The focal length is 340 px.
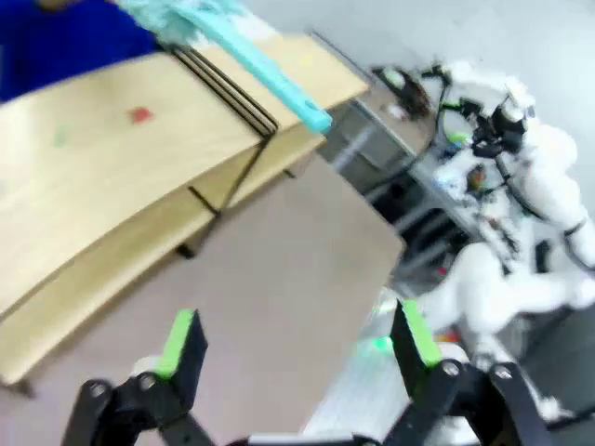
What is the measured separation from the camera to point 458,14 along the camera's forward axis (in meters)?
2.448

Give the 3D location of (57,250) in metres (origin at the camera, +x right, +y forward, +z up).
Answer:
(-0.184, 0.212, -0.017)

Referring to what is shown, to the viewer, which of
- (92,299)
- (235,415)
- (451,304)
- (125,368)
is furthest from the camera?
(451,304)

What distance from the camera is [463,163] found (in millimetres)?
1739

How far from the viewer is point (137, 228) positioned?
1.473ft

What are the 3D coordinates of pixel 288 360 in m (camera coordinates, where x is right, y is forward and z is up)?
(-0.019, 0.645, -0.269)

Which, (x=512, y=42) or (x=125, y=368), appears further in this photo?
(x=512, y=42)

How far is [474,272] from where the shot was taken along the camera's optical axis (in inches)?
30.96

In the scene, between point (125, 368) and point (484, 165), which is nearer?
point (125, 368)

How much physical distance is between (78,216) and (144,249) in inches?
8.32

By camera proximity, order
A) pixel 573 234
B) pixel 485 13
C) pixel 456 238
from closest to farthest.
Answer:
pixel 573 234 → pixel 456 238 → pixel 485 13

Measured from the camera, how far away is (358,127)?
3177 mm

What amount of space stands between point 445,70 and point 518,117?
1317 millimetres

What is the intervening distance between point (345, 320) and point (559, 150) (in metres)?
0.626

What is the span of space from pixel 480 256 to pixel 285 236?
516 mm

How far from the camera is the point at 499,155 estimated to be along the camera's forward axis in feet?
1.821

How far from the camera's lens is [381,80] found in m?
2.068

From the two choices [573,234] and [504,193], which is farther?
[504,193]

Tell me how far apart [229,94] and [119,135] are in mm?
162

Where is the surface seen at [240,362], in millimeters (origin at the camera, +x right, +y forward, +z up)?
(-108, 590, -252)

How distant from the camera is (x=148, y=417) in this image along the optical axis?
0.081 meters

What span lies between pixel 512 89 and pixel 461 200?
1447 millimetres

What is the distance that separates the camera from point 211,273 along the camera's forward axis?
655mm
